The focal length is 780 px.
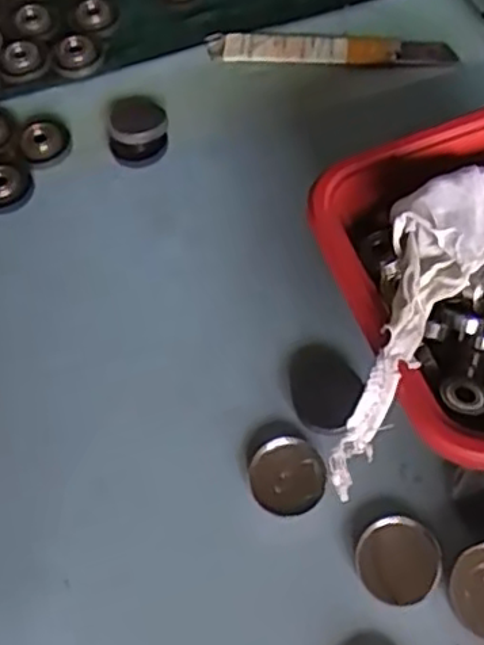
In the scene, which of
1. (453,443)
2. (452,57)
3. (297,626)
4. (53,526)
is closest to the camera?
(453,443)

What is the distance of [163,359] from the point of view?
38.8 cm

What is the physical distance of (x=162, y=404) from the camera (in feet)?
1.24

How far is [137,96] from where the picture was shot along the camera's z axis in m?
0.46

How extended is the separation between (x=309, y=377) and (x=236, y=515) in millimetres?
71

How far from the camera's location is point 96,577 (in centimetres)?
34.5

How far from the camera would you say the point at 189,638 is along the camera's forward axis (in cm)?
32.8

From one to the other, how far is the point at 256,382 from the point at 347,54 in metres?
0.22

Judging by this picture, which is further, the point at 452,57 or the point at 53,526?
the point at 452,57

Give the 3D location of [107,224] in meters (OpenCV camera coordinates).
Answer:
(-0.072, -0.053, 0.420)

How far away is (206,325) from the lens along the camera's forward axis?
0.40m

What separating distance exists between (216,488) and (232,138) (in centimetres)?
20.0

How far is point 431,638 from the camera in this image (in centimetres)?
31.5

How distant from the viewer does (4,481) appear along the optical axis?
1.210 feet

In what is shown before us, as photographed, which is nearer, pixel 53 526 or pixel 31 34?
pixel 53 526

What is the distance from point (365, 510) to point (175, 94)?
26.6 cm

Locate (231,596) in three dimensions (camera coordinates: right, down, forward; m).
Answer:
(-0.004, 0.113, 0.333)

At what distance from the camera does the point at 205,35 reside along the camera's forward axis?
47.3 cm

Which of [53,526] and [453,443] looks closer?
[453,443]

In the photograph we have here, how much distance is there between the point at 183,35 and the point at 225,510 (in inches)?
11.43

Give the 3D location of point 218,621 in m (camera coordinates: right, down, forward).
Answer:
(-0.009, 0.121, 0.329)

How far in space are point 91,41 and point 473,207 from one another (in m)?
0.27

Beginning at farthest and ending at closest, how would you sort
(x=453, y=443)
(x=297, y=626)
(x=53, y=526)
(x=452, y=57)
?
(x=452, y=57) → (x=53, y=526) → (x=297, y=626) → (x=453, y=443)
